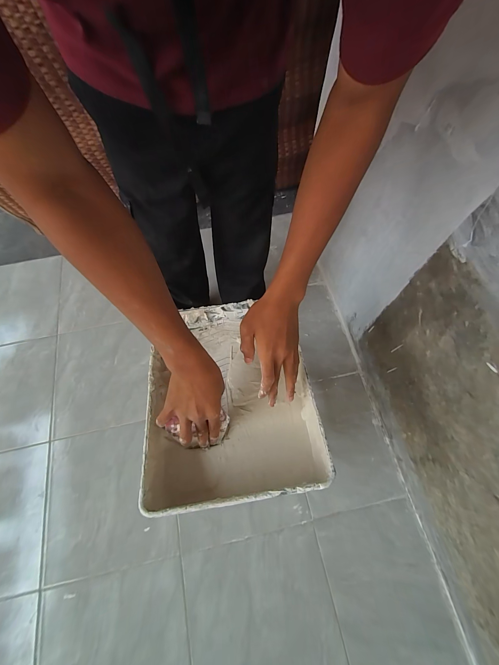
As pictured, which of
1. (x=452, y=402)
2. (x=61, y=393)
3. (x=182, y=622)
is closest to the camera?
(x=452, y=402)

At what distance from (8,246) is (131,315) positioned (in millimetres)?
1367

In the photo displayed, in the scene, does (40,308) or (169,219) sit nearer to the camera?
(169,219)

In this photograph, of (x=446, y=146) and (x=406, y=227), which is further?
(x=406, y=227)

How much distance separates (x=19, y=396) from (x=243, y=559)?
0.923 metres

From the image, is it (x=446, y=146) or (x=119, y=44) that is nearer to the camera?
(x=119, y=44)

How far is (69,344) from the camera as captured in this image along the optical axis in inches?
40.21

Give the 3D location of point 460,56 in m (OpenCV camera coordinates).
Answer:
(0.321, -0.419, 0.400)

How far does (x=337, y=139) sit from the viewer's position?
29.3cm

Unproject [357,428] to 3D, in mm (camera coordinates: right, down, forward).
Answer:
(372, 332, 908)

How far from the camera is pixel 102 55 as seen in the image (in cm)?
35.3

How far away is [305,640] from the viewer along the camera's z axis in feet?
2.227

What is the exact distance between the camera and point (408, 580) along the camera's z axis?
737 millimetres

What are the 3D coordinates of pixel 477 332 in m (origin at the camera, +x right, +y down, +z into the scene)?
(0.416, 0.000, 0.480)

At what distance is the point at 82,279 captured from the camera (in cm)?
110.5

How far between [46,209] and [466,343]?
0.670m

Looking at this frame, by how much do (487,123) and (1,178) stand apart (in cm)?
60.8

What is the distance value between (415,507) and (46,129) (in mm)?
1111

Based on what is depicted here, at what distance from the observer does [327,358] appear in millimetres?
1015

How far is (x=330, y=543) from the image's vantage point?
30.37 inches

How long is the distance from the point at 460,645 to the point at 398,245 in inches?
40.79

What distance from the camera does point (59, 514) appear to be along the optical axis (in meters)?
0.811

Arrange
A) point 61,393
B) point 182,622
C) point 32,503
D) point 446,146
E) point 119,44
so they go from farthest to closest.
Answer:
point 61,393 → point 32,503 → point 182,622 → point 446,146 → point 119,44
